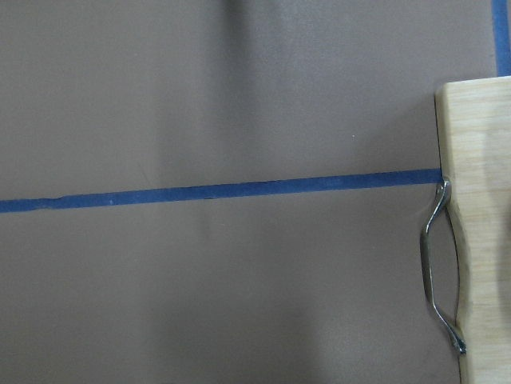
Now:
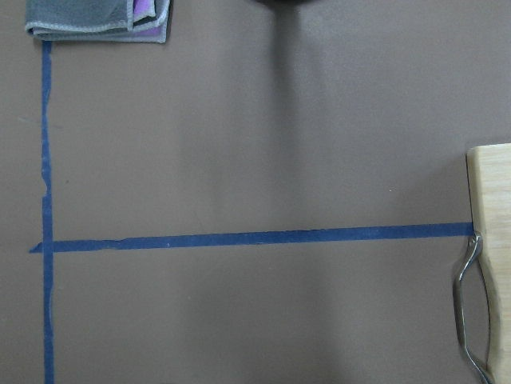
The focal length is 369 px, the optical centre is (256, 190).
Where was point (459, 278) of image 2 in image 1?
[426, 229]
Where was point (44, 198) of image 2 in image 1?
out of view
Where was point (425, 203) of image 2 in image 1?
[390, 149]
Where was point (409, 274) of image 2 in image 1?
[373, 226]
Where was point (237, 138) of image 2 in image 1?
[185, 82]
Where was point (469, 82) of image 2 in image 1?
[438, 15]
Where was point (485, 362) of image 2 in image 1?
[453, 317]
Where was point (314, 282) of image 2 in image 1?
[272, 238]
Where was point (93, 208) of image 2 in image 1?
[26, 164]
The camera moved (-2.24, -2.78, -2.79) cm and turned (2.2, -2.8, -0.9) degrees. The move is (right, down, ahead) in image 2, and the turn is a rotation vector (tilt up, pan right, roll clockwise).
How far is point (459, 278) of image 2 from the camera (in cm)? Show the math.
In image 1: (426, 229)
Lens distortion: small
Without the rotation = (426, 229) rotated by (-2.2, 2.8, 0.9) degrees = (449, 247)
Shift in y = 247 - 278 = -31 px
Pixels from centre = 247 - 190 = 57 px
Depth = (focal length * move down - pixels from centre * move ahead) / shift = (369 * (-2.78) - 57 * (-2.79)) / (-31) = (-1025.82 - (-159.03)) / (-31) = -866.79 / (-31) = 28.0 cm
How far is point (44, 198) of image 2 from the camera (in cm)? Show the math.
In image 1: out of view, so can't triangulate
Estimated depth: about 33.4 cm
